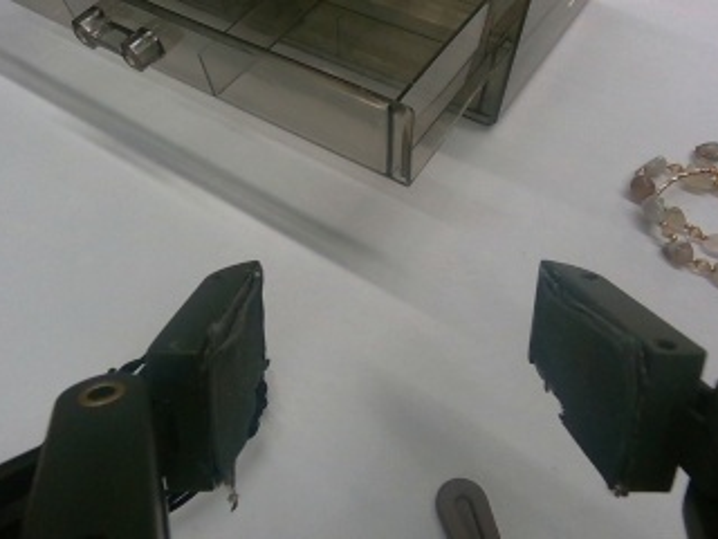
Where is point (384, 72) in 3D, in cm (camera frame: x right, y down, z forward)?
(1.2, -8.9, 22.1)

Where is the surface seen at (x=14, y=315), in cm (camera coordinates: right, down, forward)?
(-11.3, 1.5, 15.9)

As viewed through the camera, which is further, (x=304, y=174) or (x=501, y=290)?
(x=304, y=174)

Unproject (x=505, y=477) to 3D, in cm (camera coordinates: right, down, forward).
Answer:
(4.0, 5.6, 13.2)

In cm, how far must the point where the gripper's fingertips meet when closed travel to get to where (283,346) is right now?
5.5

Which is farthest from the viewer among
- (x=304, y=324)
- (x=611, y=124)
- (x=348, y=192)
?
(x=611, y=124)

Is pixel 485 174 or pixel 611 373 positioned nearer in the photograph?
pixel 611 373

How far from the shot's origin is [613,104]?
21.7cm

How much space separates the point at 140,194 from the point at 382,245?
96mm

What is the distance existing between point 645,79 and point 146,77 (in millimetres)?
234

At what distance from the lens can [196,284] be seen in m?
0.166

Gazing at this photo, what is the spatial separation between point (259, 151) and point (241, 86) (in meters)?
0.046

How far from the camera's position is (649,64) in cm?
23.4

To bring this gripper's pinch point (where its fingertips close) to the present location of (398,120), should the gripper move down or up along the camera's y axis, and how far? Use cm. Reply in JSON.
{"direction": "up", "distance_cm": 4.5}

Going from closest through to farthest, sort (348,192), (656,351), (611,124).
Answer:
1. (656,351)
2. (348,192)
3. (611,124)

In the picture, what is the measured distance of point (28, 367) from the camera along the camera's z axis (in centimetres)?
14.9

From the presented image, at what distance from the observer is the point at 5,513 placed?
2.32 inches

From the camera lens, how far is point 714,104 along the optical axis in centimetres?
21.7

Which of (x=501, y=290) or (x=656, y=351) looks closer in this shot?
(x=656, y=351)

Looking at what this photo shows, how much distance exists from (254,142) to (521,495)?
6.33 inches

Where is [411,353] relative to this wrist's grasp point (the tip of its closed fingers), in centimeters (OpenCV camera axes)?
(0.8, 2.0, 4.0)

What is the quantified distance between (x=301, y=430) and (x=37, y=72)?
21.6 centimetres

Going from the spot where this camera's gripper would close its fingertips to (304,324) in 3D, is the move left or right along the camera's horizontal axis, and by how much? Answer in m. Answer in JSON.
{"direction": "left", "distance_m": 0.026}

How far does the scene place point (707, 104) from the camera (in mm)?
217

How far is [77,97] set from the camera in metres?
0.220

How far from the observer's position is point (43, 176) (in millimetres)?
193

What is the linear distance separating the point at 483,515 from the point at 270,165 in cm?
14.4
